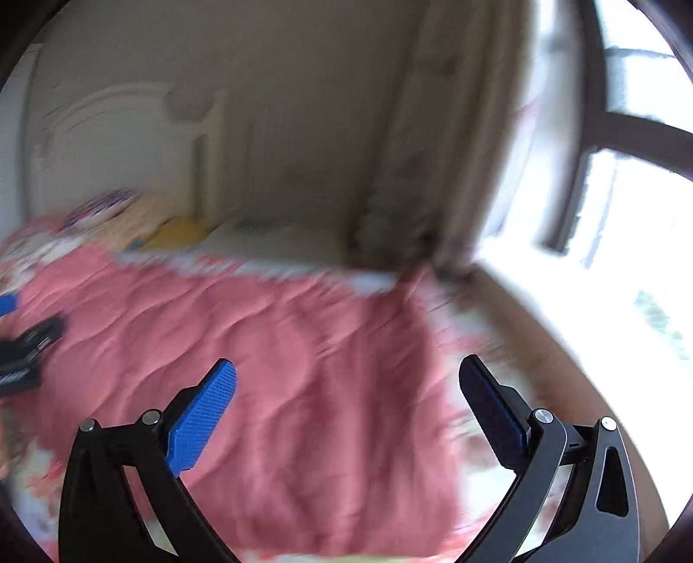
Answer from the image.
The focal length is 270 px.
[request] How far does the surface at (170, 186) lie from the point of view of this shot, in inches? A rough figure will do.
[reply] approx. 39 inches
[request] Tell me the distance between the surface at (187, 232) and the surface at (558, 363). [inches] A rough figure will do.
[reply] approx. 47 inches
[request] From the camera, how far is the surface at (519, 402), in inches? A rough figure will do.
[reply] approx. 3 inches
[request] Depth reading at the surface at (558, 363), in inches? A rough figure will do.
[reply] approx. 10 inches
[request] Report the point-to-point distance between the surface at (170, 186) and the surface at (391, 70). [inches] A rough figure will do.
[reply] approx. 44 inches
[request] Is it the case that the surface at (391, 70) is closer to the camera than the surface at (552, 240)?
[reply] no
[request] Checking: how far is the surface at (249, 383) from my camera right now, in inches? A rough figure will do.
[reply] approx. 8 inches
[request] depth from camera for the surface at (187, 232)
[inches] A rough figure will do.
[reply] approx. 37 inches
